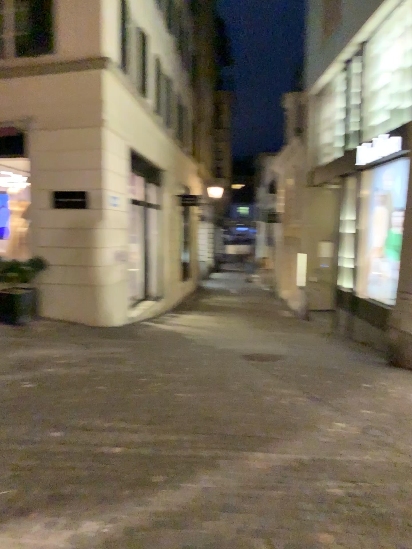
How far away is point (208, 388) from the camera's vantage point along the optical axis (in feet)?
16.3

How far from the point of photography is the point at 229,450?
326 cm

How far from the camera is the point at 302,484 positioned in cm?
277

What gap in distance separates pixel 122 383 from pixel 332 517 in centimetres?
298

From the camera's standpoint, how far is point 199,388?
4.95 metres

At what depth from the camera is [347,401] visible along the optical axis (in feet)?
15.1

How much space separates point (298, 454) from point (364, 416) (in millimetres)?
1246

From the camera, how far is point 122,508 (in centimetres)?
243

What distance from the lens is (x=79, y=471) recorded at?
9.34 feet

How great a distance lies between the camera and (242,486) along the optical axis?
2.71 meters

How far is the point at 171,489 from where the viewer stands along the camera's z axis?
265 cm

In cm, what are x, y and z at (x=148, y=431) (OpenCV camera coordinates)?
(-45, 128, 361)

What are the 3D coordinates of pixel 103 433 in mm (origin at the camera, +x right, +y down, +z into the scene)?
(-787, 1270, 3523)

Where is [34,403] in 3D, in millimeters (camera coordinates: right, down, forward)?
(-1567, 1236, 4195)
